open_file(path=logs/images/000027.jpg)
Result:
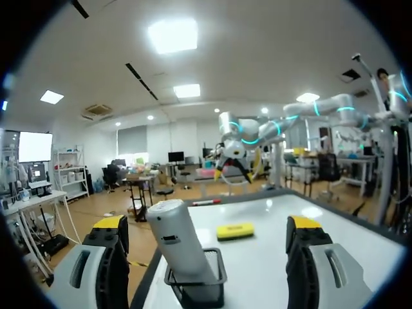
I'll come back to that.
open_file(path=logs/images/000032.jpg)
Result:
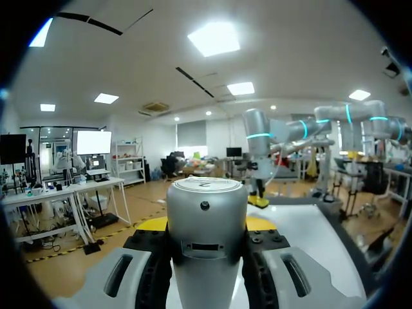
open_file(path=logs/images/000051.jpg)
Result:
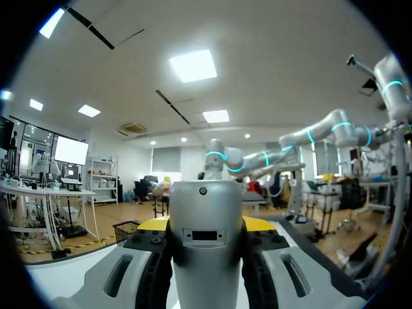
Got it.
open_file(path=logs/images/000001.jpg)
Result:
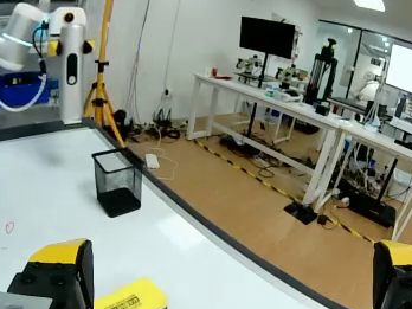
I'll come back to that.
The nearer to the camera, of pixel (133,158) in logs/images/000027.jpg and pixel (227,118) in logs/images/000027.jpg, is pixel (227,118) in logs/images/000027.jpg.
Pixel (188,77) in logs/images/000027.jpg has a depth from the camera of 2.5 m.
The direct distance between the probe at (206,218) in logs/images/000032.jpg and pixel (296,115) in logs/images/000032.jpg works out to 5.9 m.
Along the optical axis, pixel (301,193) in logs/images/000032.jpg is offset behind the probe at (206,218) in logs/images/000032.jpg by 2.5 m.
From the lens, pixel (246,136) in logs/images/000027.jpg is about 0.7 m away.
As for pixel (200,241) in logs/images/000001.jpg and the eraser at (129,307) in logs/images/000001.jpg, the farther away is pixel (200,241) in logs/images/000001.jpg.
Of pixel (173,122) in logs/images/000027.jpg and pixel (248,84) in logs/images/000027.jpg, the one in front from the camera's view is pixel (248,84) in logs/images/000027.jpg.
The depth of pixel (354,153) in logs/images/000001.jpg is 2.6 m.
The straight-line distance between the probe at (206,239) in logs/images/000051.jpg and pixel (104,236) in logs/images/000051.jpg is 2.5 m.
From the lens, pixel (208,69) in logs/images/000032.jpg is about 2.2 m away.
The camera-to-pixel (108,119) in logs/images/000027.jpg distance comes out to 3.5 m.
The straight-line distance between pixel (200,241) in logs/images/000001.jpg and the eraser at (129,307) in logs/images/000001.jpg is 0.2 m.
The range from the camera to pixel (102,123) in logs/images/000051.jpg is 3.3 m.
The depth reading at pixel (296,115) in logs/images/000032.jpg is 4.4 m.
